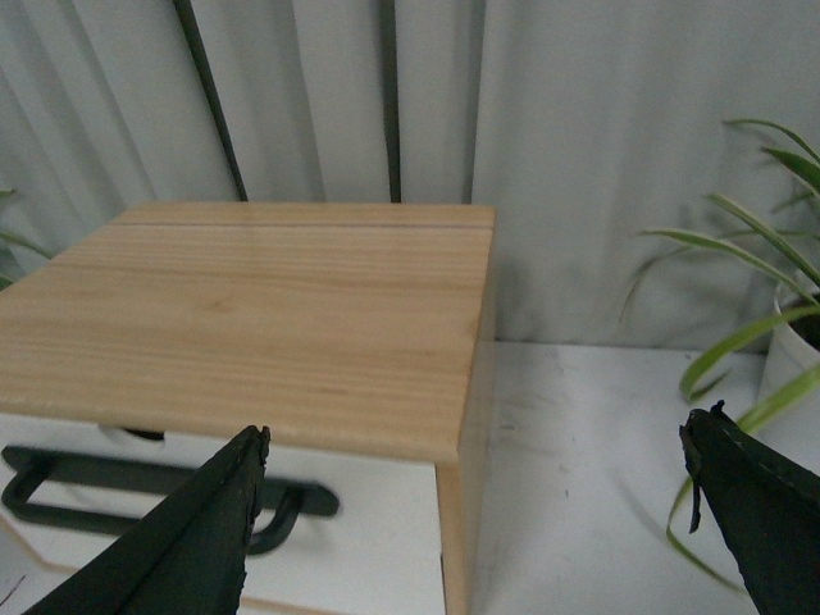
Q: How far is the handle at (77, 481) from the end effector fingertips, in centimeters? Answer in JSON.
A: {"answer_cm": 28.5}
